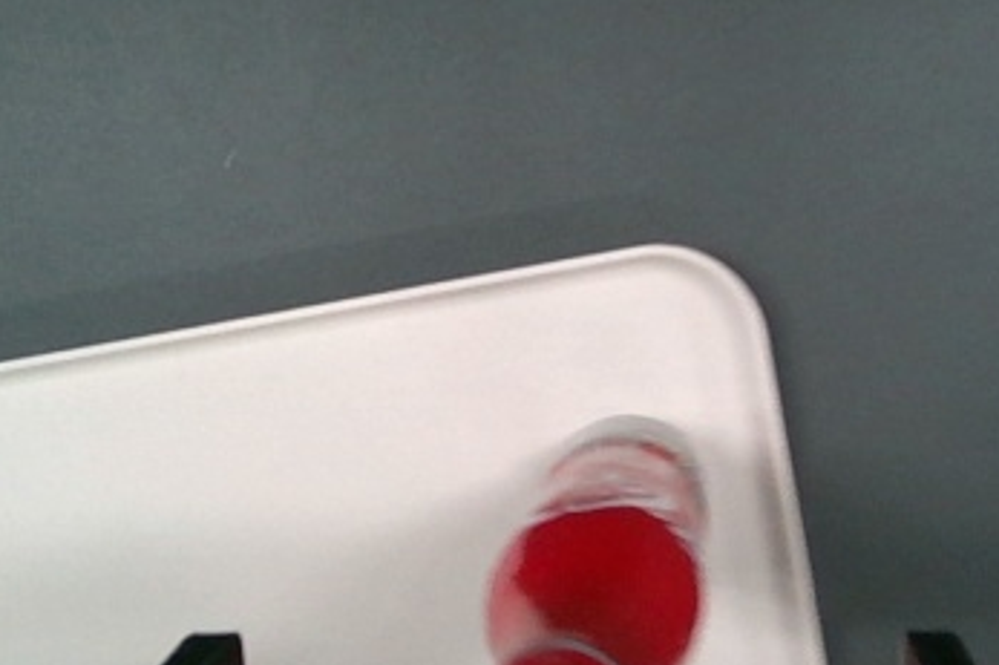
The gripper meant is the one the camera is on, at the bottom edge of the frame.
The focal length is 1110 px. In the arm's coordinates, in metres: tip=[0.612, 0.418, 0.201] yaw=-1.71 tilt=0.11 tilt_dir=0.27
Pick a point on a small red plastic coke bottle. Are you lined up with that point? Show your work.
Small red plastic coke bottle: pixel (597, 585)
Going straight down, the gripper lands at: (635, 420)
Offset right in the picture ≈ -0.003 m
Offset up in the picture ≈ -0.017 m
Picture right, in the arm's axes = (cos(yaw), sin(yaw)) = (cos(-1.71), sin(-1.71)) = (-0.139, -0.990)
Picture up, in the arm's axes = (-sin(yaw), cos(yaw)) = (0.990, -0.139)
Move = offset right × picture right + offset up × picture up = -0.003 × (-0.139, -0.990) + (-0.017) × (0.990, -0.139) = (-0.016, 0.005) m
Target = tip + move = (0.612, 0.418) + (-0.016, 0.005) = (0.596, 0.423) m
Length of the move = √((-0.016)² + 0.005²) = 0.017 m
Lined up (within 0.02 m)? 0.017 < 0.02, so yes
